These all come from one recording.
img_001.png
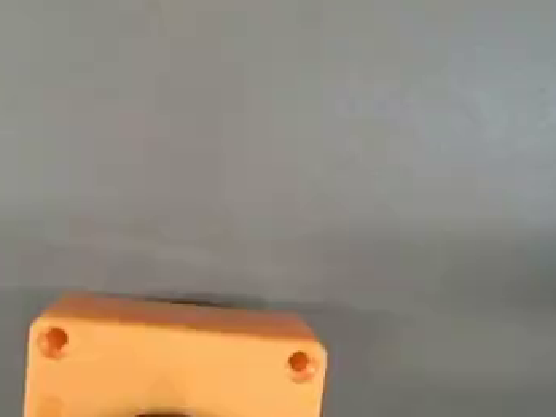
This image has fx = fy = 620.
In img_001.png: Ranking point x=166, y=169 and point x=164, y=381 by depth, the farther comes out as point x=166, y=169.
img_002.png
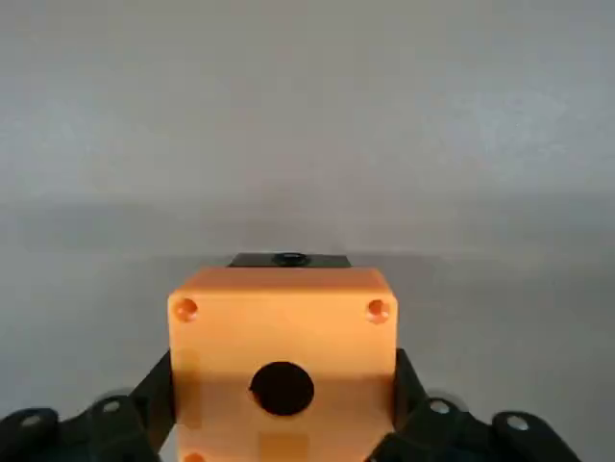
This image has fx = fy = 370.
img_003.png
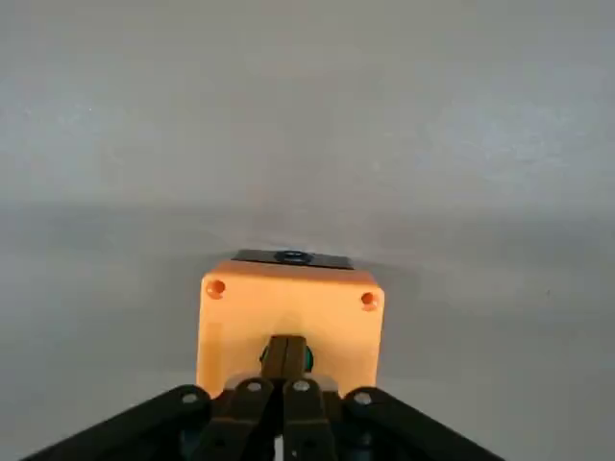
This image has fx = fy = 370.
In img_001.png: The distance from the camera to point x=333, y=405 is 23.9 cm.
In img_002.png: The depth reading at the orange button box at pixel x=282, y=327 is 12.2 cm.
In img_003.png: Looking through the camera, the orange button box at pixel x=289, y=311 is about 16.1 cm away.
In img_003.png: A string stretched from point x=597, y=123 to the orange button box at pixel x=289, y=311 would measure 21.3 cm.
